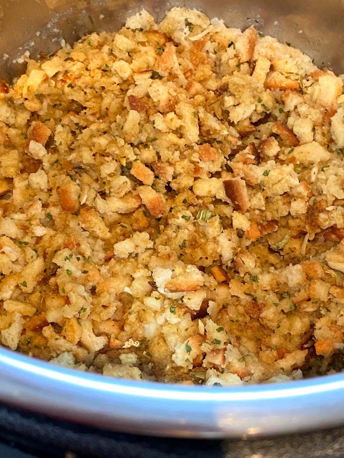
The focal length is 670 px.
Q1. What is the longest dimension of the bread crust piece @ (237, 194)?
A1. 17 mm

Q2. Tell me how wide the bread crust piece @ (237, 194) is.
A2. 9 mm

